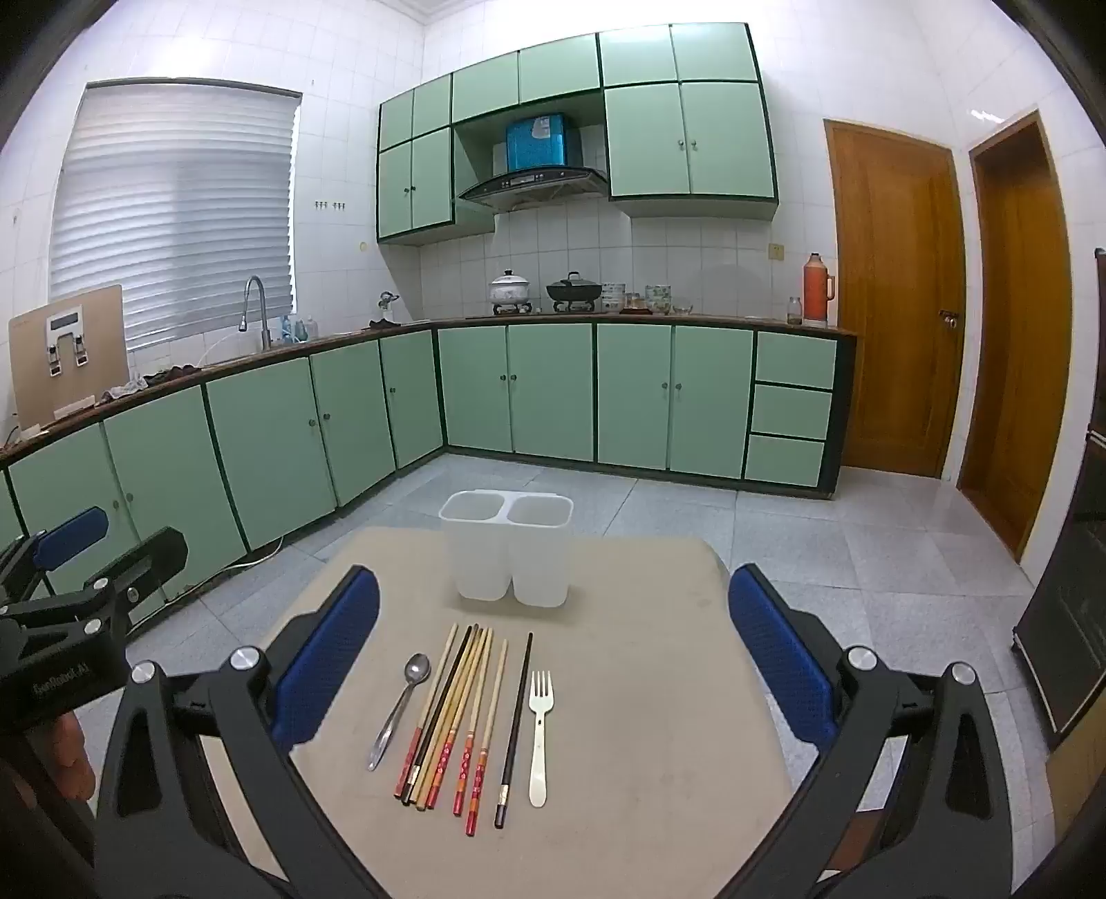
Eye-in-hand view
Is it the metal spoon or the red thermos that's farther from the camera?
the red thermos
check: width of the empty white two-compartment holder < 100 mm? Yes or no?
no
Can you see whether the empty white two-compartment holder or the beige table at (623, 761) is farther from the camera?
the empty white two-compartment holder
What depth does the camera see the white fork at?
323 mm
